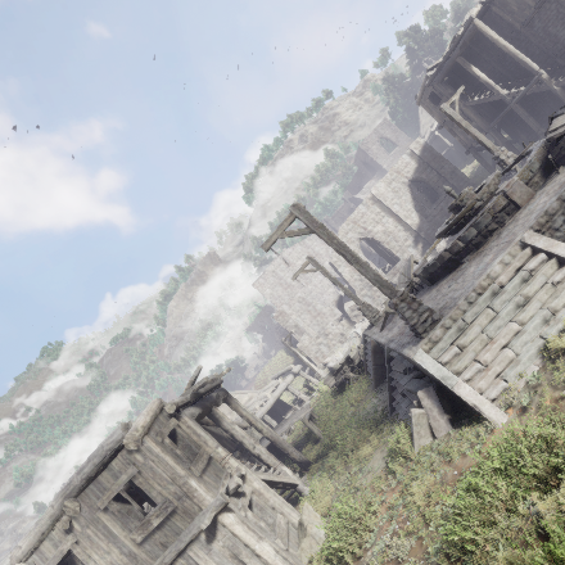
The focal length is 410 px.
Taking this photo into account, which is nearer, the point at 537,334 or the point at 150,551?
the point at 537,334

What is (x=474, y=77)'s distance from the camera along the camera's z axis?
30345mm

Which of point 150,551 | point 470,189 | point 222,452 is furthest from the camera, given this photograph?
point 470,189

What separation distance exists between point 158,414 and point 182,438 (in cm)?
97

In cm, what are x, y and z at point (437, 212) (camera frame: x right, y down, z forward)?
(1341, -592, 3552)

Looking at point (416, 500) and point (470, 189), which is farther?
point (470, 189)

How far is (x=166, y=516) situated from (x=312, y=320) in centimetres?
3683

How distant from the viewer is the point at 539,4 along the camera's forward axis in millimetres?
25054

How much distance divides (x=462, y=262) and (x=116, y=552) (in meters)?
12.7

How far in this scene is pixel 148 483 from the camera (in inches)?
383

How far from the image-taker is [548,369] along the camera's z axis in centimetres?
748

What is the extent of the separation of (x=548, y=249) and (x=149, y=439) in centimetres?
1025

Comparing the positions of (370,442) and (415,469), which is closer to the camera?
(415,469)

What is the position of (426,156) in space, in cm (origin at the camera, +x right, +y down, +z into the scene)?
(1244, -1071, 3561)

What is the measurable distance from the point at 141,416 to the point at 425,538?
7.51 metres

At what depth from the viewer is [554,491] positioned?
5.30 metres

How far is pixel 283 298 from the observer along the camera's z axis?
56.5 m

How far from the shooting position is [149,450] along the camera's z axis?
9.87 m

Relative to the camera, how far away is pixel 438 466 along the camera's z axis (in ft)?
26.3

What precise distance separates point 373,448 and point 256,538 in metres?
4.20

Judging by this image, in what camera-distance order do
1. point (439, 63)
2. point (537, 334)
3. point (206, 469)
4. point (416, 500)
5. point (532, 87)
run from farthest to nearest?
point (439, 63)
point (532, 87)
point (206, 469)
point (537, 334)
point (416, 500)

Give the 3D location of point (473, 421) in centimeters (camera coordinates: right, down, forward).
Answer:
(388, 285, 805)

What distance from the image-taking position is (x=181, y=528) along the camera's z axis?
9619mm
